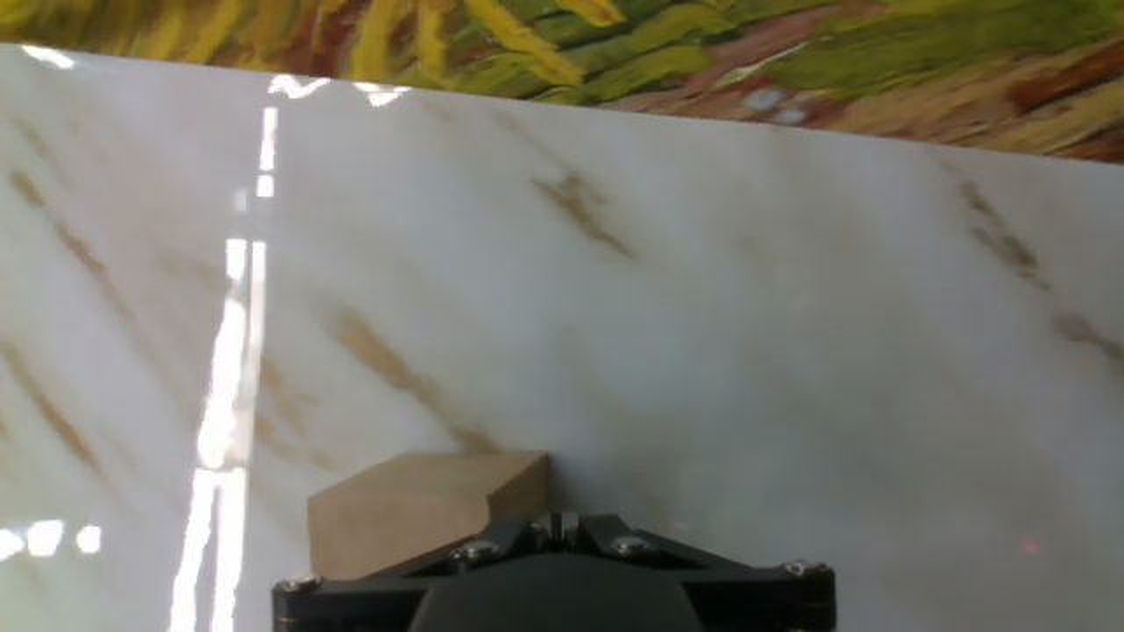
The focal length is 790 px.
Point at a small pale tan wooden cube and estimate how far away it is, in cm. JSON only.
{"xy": [415, 502], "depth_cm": 22.1}
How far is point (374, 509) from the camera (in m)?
0.225
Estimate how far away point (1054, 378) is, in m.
0.243
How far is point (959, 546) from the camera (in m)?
0.251
